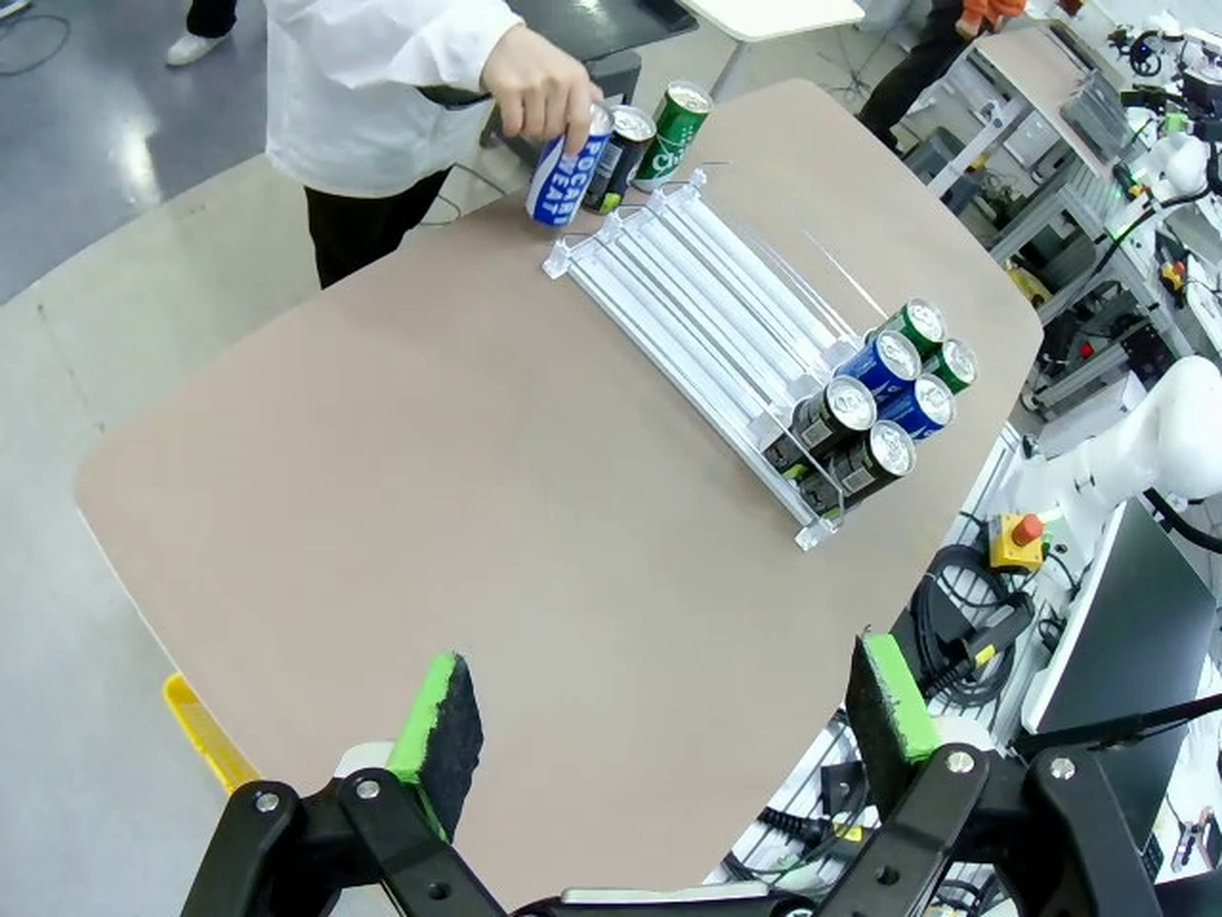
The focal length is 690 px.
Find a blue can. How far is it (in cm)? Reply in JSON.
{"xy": [884, 363], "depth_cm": 57.6}
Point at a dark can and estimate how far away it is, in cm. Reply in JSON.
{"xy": [634, 125], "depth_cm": 63.1}
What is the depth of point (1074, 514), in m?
0.88
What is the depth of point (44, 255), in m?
1.30
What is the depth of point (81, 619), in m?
1.08
